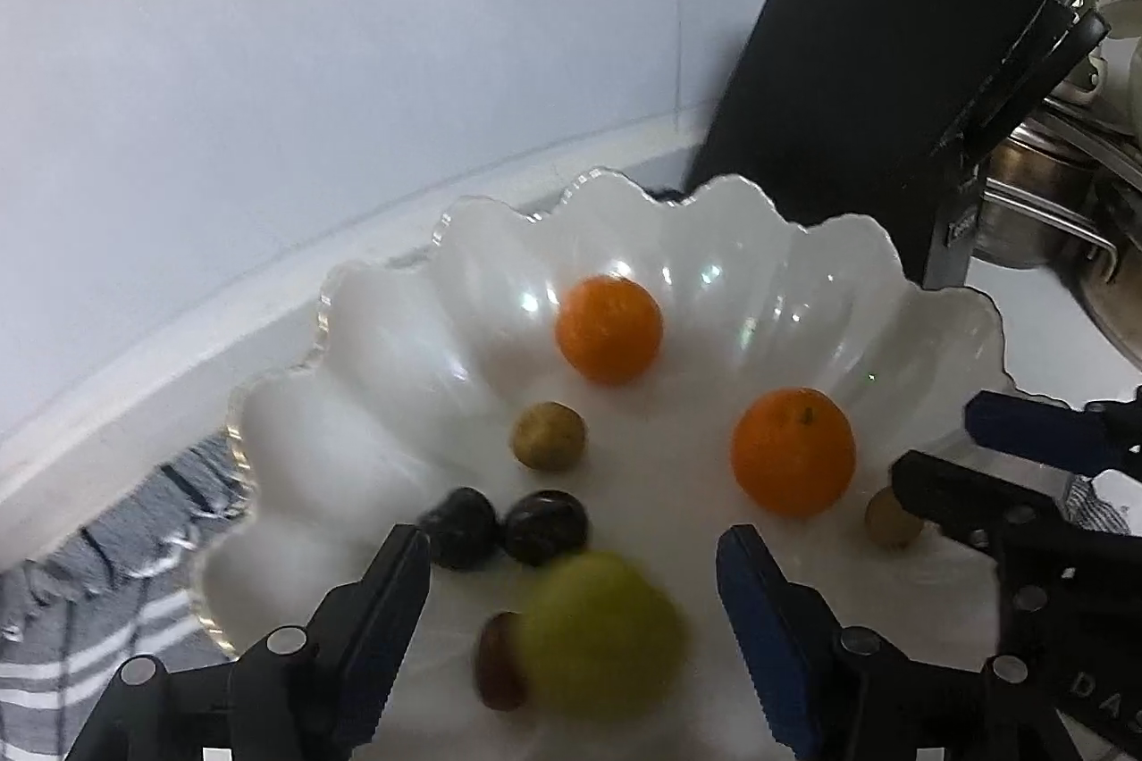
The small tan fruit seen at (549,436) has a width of 28mm.
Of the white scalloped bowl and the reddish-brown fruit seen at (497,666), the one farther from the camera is the white scalloped bowl.
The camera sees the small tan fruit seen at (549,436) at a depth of 197mm.
